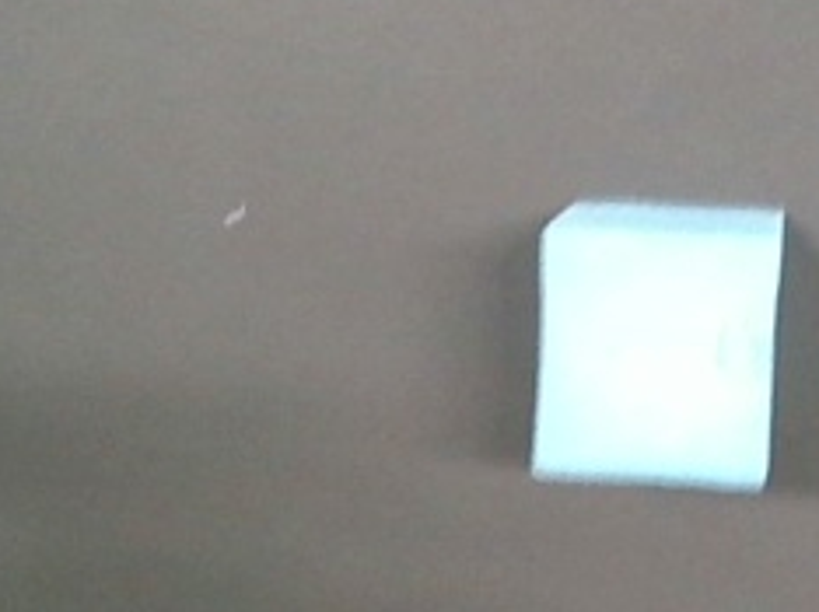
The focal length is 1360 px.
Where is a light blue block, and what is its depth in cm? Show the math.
Position in the image: (656, 379)
Edges: (542, 339), (773, 350)
Size in the image = sqrt((773 - 542)**2 + (350 - 339)**2) = 231 px
Actual size ~ 5.5 cm
Distance = focal length * actual size / size in the image = 1360 * 5.5 / 231 = 32.4 cm
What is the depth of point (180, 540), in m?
0.412
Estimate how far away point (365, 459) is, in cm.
40.1
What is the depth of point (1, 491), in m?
0.414
